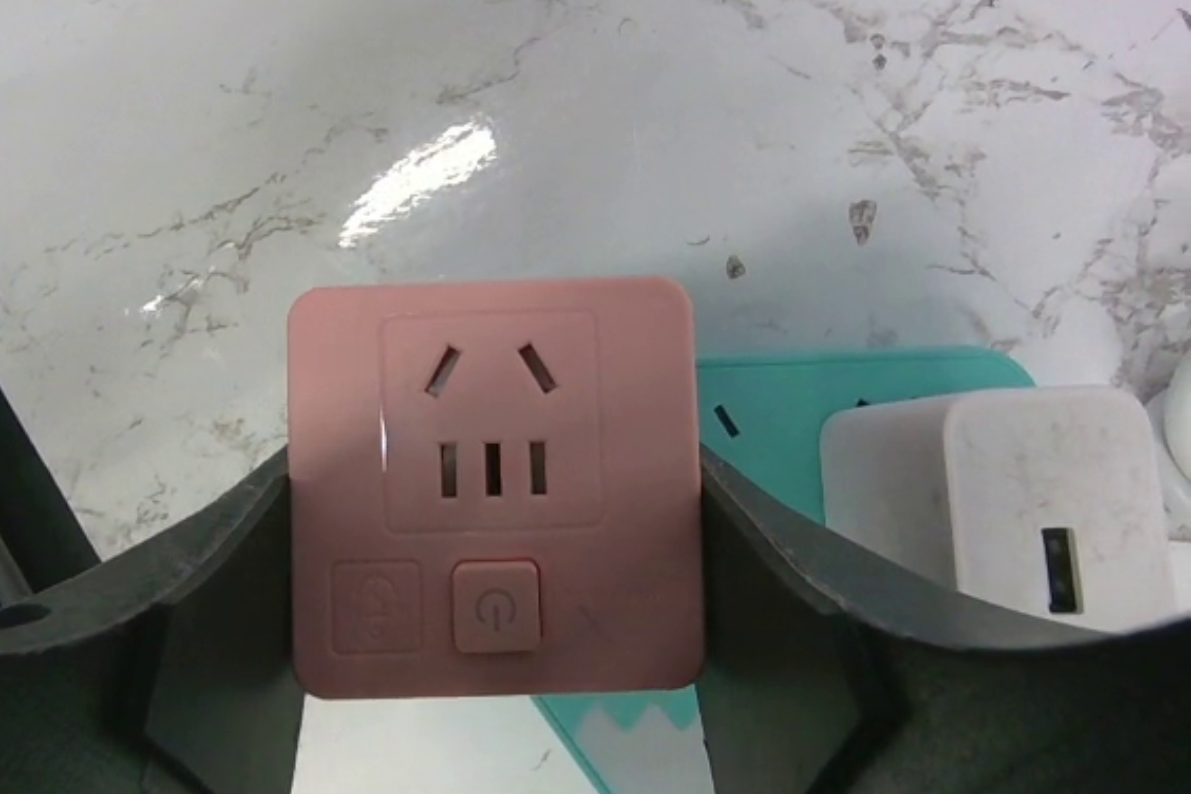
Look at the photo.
From the camera's view, to reach the white charger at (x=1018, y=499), which way must the teal power strip travel horizontally? -> right
Given a maximum jaw aperture of 0.04 m, is the pink square plug adapter too wide to be grasped between the jaws? -> Yes
From the camera's view, to reach the teal power strip, which way must the pink square plug adapter travel horizontally? -> right
Is the teal power strip positioned nearer to the camera than the pink square plug adapter, or farther away from it? Answer with closer or farther. -> farther
If a person carried the teal power strip to the white charger, would they be moving it farther from the camera or closer to the camera? -> closer
